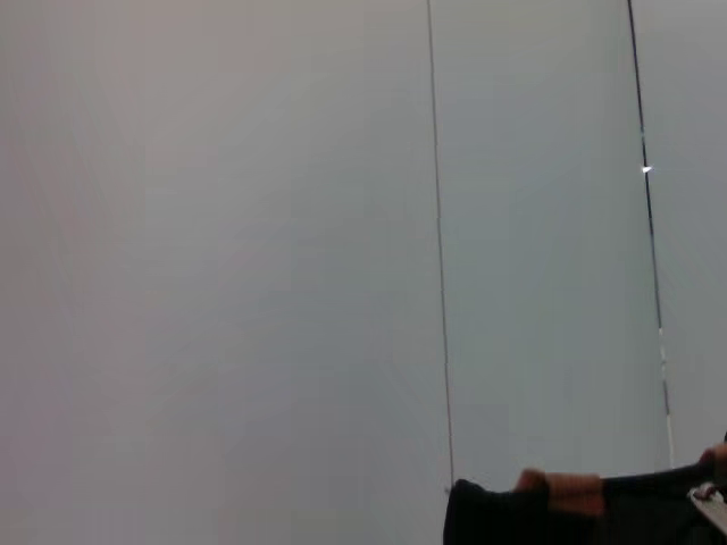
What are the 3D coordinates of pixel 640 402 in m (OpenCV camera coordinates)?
(0.324, 0.145, 0.796)

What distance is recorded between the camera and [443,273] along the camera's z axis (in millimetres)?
596

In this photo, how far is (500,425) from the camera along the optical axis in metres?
0.619

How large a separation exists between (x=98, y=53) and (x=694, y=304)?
703 mm

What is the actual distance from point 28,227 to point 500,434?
42.5 cm

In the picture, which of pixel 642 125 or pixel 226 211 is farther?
pixel 642 125

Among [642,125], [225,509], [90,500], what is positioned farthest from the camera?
[642,125]

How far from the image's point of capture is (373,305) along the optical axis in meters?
0.532

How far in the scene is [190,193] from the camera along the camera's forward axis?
432 millimetres

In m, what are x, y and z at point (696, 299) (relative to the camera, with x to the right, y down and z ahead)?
(0.398, 0.028, 0.817)

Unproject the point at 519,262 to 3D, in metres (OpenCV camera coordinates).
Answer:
(0.159, -0.012, 0.672)

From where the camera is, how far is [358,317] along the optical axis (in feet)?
1.705

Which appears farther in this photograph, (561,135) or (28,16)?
(561,135)

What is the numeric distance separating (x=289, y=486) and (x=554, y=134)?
48.5 cm

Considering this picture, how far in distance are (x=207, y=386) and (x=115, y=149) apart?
0.494 ft

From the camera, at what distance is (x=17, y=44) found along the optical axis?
1.227ft

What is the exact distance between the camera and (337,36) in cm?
54.2

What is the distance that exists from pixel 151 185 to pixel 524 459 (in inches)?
16.44

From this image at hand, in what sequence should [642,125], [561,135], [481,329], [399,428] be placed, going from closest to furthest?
[399,428]
[481,329]
[561,135]
[642,125]

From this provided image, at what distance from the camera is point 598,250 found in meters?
0.774

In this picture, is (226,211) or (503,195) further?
(503,195)

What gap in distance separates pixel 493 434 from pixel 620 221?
13.59 inches

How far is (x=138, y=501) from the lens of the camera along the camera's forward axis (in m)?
0.386
